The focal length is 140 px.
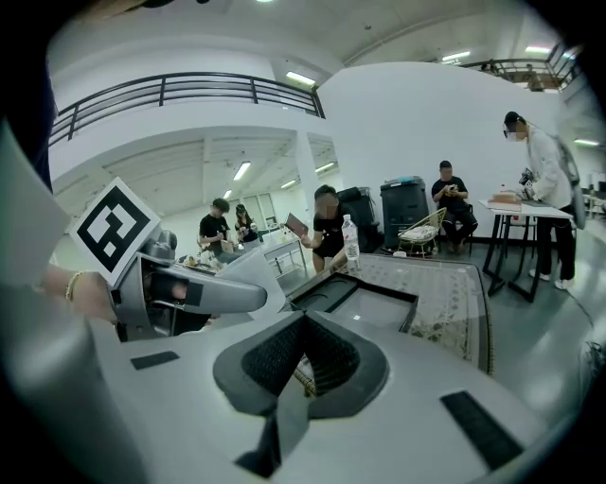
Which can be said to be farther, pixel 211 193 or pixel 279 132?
pixel 211 193

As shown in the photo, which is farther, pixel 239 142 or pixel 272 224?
pixel 272 224

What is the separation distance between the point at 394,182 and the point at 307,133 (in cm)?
188.7

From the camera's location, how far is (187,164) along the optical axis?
2.333 metres

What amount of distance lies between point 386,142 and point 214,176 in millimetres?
4162

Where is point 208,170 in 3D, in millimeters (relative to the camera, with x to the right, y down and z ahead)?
(-2339, -1771, 2949)

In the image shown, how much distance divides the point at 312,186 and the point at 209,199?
4847mm

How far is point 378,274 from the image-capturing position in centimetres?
52.2

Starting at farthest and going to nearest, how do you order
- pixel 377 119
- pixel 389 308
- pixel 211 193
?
pixel 211 193
pixel 377 119
pixel 389 308

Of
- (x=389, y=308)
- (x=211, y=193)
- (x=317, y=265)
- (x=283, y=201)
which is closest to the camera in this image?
(x=389, y=308)

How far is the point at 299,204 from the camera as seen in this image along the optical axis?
6051 millimetres

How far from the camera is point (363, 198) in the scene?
1.794 meters

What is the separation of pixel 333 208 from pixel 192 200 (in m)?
5.651

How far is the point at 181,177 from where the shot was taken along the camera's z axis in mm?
2661

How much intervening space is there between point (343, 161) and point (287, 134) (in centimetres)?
125.2

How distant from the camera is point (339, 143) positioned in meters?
2.628

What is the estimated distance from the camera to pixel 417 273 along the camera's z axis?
1.446 feet

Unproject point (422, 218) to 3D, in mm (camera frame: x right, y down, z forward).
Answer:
(1431, -279, 1416)

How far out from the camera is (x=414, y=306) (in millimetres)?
283

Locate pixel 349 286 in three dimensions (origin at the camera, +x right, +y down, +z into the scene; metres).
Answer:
(0.154, 0.149, 0.450)

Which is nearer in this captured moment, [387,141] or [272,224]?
[387,141]

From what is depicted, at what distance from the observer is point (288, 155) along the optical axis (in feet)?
11.029

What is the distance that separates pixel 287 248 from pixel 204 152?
7.688 feet
